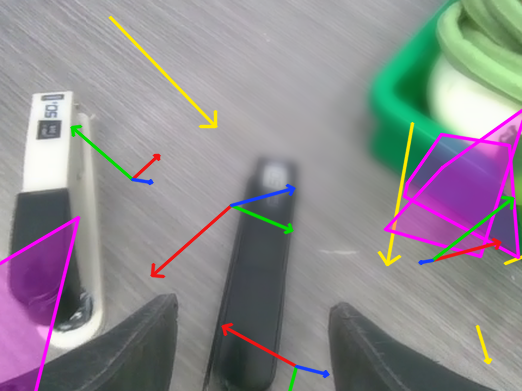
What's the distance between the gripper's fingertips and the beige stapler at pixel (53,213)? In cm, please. 13.1 centimetres
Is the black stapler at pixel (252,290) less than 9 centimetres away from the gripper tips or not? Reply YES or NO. YES
